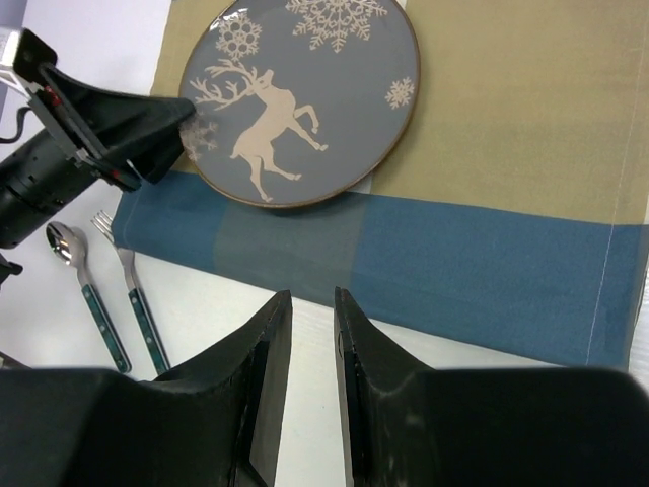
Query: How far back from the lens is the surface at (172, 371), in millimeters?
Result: 79 mm
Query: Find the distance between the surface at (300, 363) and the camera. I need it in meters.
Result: 0.33 m
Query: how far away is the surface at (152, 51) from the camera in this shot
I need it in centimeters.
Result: 46 cm
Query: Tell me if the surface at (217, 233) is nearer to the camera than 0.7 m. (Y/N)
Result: Y
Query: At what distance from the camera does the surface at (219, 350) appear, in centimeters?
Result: 9 cm
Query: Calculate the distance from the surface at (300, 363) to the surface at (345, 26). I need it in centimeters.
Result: 28 cm
